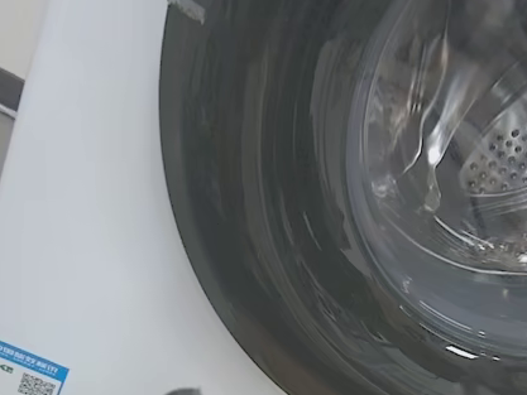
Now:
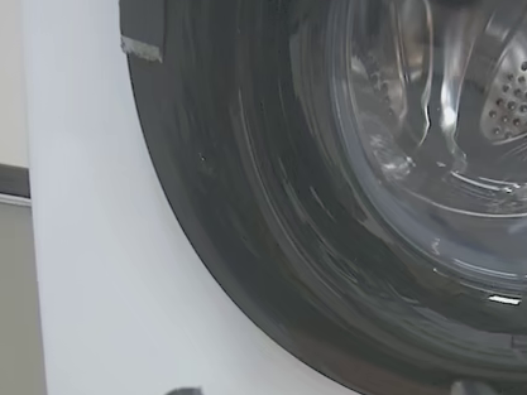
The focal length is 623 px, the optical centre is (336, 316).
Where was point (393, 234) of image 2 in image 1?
[366, 254]
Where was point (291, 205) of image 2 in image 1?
[281, 198]
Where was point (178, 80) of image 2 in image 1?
[214, 47]
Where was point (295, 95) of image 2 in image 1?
[318, 97]
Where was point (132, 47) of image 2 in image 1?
out of view
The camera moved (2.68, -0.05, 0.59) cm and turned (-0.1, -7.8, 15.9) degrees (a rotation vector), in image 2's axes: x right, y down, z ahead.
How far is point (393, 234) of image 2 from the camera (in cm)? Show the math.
In image 1: (366, 254)
Lens distortion: small
With the camera's turn undone = (366, 254) rotated by (0.1, 7.8, -15.9) degrees = (432, 234)
Shift in x = 432 - 393 = 39 px
Pixels from centre = 432 - 336 = 96 px
Depth = (focal length * move right - pixels from centre * move ahead) / shift = (623 * 2.68 - 96 * 0.59) / 39 = (1669.64 - 56.64) / 39 = 1613 / 39 = 41.4 cm
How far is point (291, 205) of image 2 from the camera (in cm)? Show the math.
In image 1: (281, 198)
Lens distortion: small
With the camera's turn undone = (281, 198) rotated by (0.1, 7.8, -15.9) degrees = (335, 205)
Shift in x = 335 - 291 = 44 px
Pixels from centre = 335 - 336 = -1 px
Depth = (focal length * move right - pixels from centre * move ahead) / shift = (623 * 2.68 - (-1) * 0.59) / 44 = (1669.64 - (-0.59)) / 44 = 1670.23 / 44 = 38.0 cm
